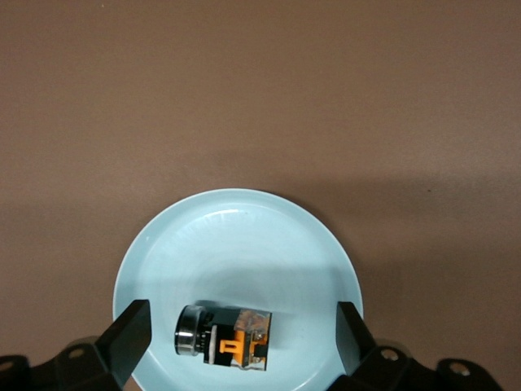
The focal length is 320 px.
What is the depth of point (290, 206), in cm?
22.9
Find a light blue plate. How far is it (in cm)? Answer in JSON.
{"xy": [238, 248], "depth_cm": 24.6}
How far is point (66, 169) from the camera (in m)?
0.257
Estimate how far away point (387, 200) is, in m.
0.242
